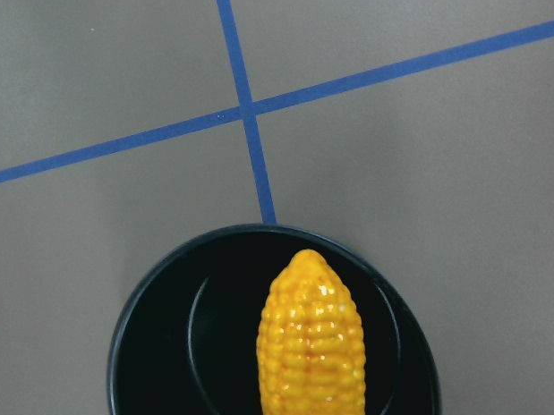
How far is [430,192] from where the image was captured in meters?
0.277

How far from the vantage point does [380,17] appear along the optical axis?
11.22 inches

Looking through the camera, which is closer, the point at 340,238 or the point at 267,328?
the point at 267,328

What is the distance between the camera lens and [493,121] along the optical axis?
0.886 feet

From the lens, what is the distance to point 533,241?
0.868ft

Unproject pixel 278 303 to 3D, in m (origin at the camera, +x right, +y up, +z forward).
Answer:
(0.001, -0.039, 0.165)

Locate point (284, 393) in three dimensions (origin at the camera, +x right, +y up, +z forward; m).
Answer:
(0.003, -0.071, 0.158)

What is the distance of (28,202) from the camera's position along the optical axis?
0.340 metres

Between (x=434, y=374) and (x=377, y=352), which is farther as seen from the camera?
(x=377, y=352)

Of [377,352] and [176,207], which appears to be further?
[176,207]

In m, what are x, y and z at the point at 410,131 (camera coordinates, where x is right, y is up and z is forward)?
(0.090, 0.052, 0.280)

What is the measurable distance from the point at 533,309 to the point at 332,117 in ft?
0.595

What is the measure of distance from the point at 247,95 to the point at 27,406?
1.014ft

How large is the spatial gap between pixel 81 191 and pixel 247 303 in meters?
0.162

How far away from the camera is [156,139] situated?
0.318 m

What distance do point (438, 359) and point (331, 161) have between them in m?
0.152

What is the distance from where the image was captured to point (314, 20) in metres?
0.294

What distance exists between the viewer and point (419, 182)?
0.279 metres

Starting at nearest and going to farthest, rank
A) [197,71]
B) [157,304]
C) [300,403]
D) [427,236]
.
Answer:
[300,403]
[157,304]
[427,236]
[197,71]

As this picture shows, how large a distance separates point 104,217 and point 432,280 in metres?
0.249

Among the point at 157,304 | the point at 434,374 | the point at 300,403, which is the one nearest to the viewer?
the point at 300,403

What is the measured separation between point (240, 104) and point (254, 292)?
0.138 metres

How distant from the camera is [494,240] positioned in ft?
0.883
